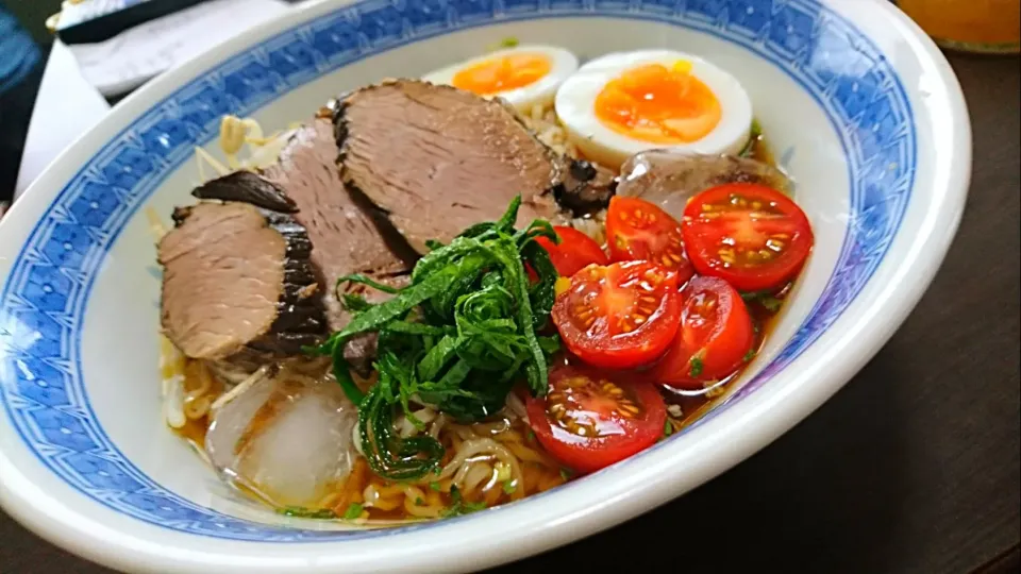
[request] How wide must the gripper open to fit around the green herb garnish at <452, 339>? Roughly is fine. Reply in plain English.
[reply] The width of the green herb garnish at <452, 339> is 5 cm.
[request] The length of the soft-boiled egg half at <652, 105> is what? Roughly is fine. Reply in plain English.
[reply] The longest visible dimension of the soft-boiled egg half at <652, 105> is 5 cm.
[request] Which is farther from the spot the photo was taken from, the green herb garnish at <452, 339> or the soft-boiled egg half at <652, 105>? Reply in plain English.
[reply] Of the green herb garnish at <452, 339> and the soft-boiled egg half at <652, 105>, the more remote from the camera is the soft-boiled egg half.
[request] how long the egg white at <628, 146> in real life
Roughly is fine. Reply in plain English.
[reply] The length of the egg white at <628, 146> is about 5 cm.
